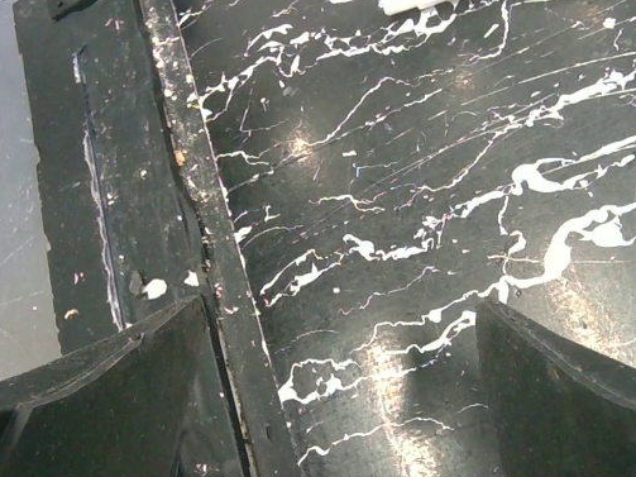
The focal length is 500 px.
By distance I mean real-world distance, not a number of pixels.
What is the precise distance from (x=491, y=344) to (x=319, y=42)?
27.3 centimetres

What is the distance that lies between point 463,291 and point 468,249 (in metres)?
0.023

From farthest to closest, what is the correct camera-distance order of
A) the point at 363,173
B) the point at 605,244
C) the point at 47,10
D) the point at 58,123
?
the point at 47,10 > the point at 58,123 > the point at 363,173 > the point at 605,244

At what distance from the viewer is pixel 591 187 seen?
255mm

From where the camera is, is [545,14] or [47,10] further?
[47,10]

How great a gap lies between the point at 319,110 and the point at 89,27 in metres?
0.250

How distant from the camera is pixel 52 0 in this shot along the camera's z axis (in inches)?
18.14

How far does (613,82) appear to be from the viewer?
10.39 inches

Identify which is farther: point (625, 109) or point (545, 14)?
point (545, 14)

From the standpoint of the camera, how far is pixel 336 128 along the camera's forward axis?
322 mm

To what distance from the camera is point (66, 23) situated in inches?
17.84

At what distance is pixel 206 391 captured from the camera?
1.028ft

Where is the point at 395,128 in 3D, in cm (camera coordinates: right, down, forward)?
(4.8, -6.8, 30.6)

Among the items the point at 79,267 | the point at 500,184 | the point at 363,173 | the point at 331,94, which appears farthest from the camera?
the point at 79,267

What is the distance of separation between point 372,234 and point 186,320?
0.175 m

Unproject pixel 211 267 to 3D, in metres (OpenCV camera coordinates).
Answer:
(-0.072, 0.020, 0.343)

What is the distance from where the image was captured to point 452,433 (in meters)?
0.251

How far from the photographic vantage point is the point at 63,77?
434 mm

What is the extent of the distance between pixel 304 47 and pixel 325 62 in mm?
22

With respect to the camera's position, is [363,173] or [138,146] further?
[138,146]

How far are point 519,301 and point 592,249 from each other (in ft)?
0.149

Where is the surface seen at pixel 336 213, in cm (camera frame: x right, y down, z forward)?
(1.2, -1.5, 30.7)

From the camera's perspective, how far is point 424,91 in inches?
12.01
